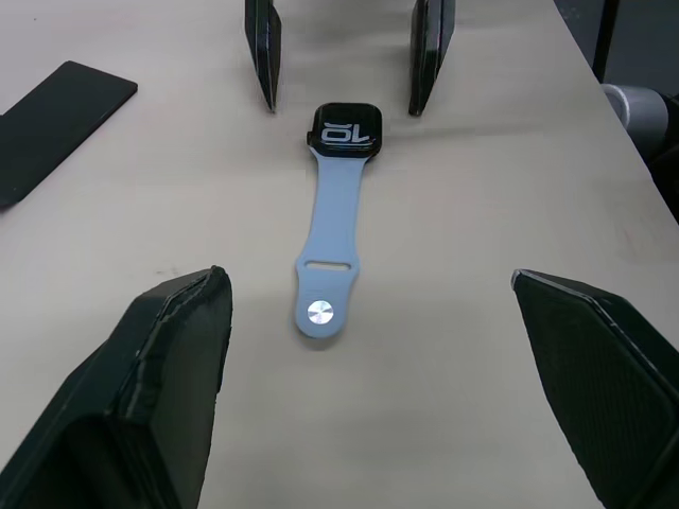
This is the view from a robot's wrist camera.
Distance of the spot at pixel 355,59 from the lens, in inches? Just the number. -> 9.6
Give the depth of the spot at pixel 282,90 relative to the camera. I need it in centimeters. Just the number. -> 23.3
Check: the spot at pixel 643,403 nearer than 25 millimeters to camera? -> no
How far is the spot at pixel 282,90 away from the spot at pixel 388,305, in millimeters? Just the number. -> 141
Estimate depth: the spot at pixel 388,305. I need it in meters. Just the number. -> 0.164
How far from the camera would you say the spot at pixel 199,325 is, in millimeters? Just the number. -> 75
